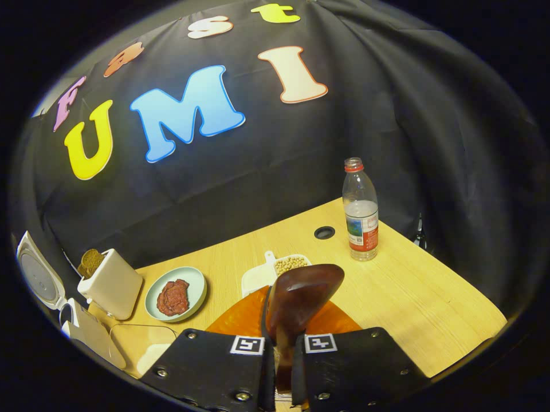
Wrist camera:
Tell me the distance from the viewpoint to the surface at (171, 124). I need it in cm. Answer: ~44.4cm.
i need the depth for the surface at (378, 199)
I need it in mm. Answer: ~578mm.
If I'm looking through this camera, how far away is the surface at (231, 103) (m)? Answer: ~0.457m.
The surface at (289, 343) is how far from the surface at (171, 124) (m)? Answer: ~0.616m.
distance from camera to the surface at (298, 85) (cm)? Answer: ~45.8cm.
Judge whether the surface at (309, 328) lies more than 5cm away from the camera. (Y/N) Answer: Y.
